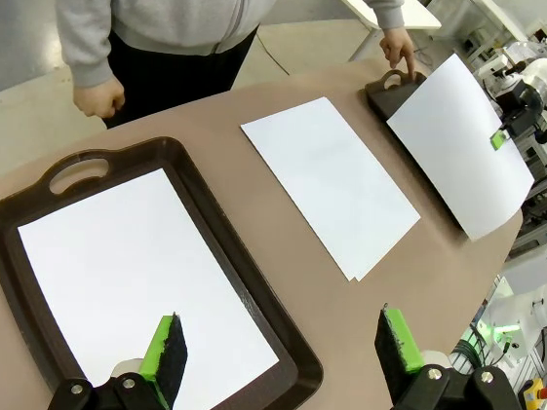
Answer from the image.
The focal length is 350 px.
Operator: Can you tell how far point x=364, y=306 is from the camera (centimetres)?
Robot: roughly 50.0 centimetres
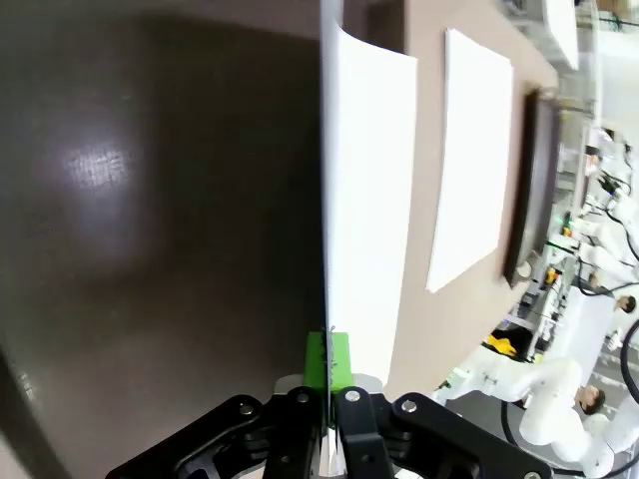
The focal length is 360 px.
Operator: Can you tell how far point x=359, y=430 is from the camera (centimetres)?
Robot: roughly 8.7 centimetres
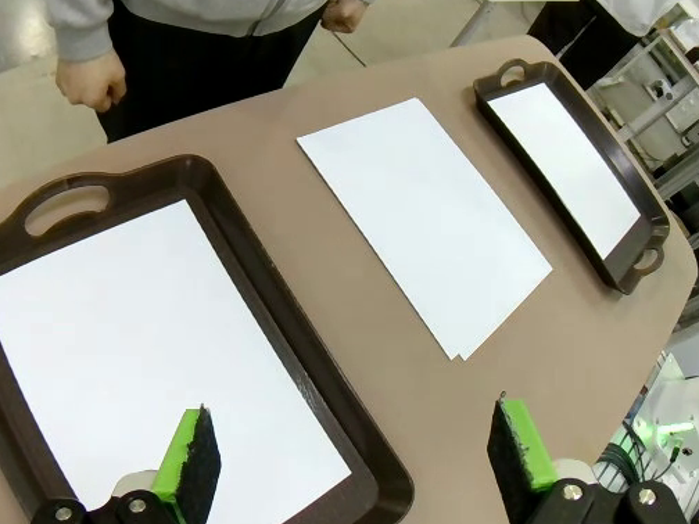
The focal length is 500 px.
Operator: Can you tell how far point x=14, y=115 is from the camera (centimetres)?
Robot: roughly 130.8 centimetres
